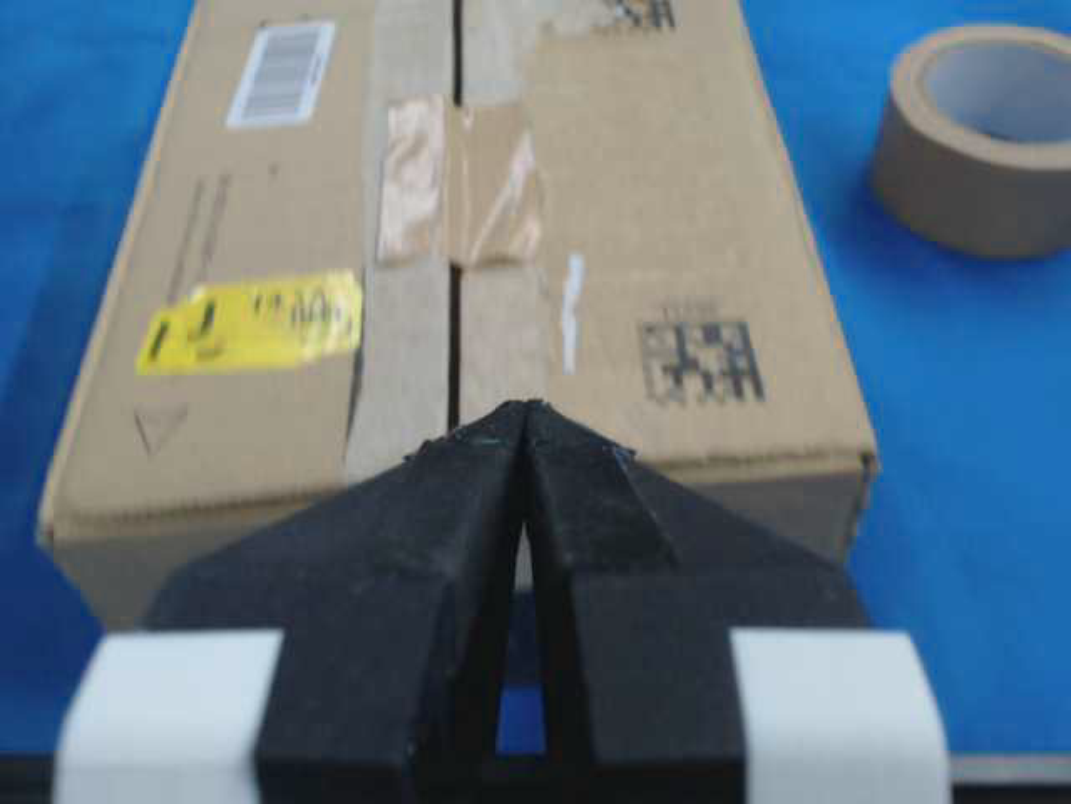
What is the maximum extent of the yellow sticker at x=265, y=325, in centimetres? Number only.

6.2

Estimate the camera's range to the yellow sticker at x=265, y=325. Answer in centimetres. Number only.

30.2

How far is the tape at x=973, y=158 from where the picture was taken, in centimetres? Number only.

41.5

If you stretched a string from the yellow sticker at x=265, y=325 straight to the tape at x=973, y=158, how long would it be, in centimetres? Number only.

28.3

